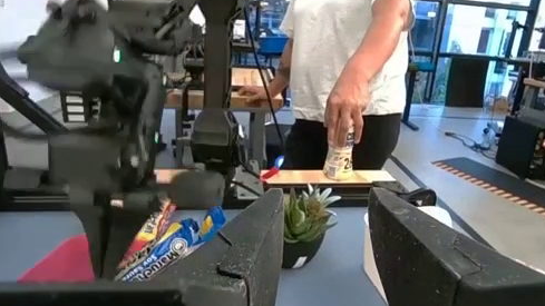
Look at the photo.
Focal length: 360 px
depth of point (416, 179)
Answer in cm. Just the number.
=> 278.8
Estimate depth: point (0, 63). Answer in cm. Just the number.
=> 58.0
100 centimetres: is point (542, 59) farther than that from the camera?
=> yes
